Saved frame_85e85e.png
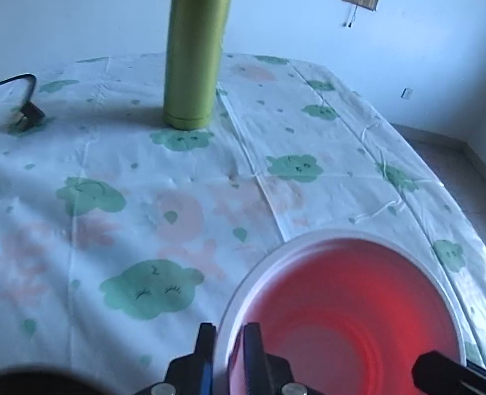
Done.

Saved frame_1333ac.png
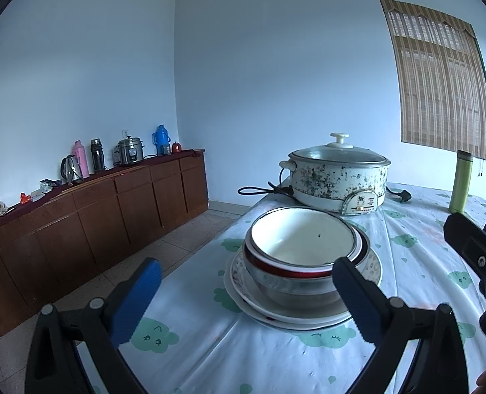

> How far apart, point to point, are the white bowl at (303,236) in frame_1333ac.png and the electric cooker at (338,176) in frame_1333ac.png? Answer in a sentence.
The distance separating the white bowl at (303,236) in frame_1333ac.png and the electric cooker at (338,176) in frame_1333ac.png is roughly 23.1 cm.
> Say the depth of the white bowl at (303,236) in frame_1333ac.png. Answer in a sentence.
The distance between the lens and the white bowl at (303,236) in frame_1333ac.png is 23.8 cm.
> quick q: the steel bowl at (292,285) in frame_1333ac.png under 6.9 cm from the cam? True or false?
False
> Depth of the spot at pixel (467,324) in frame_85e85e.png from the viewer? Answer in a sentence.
The range from the camera to the spot at pixel (467,324) in frame_85e85e.png is 22.6 cm.
